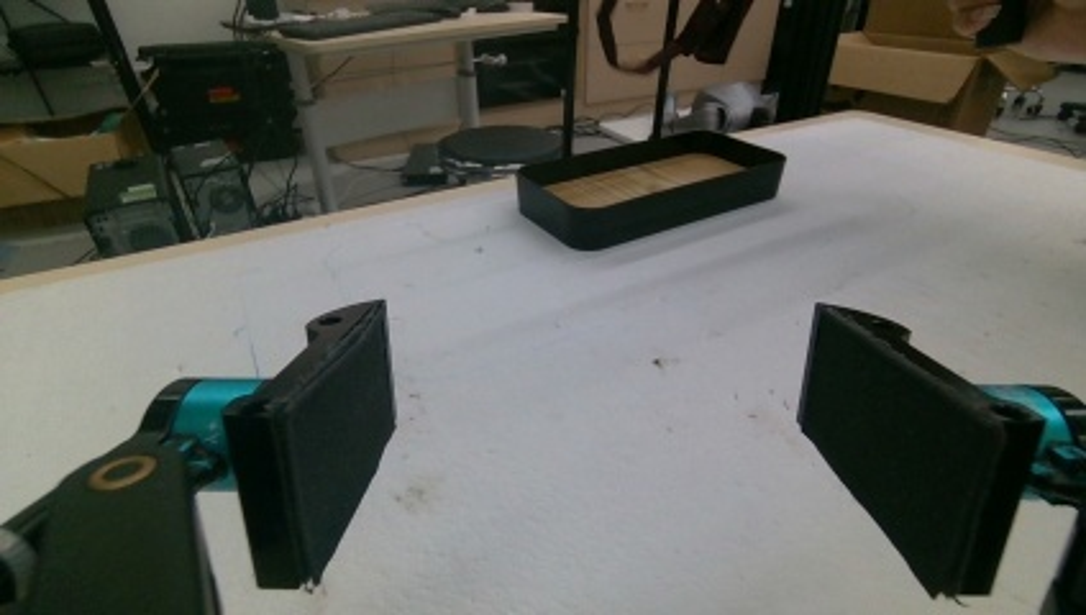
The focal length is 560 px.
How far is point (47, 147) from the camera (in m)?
1.926
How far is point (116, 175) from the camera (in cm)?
141.2
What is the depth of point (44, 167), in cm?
194.8
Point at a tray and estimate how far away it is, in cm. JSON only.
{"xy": [613, 211], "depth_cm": 36.4}
